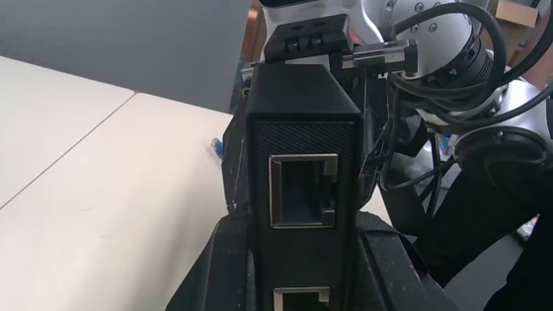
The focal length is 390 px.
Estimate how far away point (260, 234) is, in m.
0.076
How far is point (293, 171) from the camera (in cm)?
7.3
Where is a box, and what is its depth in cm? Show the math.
Location: (302, 233)
Edge pixels: (249, 212), (354, 215)
Span in pixels = sqrt((354 - 249)**2 + (215 - 212)**2) = 105 px
Physical span ~ 2.0 cm
Distance = focal length * physical span / span in pixels = 390 * 2.0 / 105 = 7.4 cm
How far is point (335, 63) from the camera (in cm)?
16.3
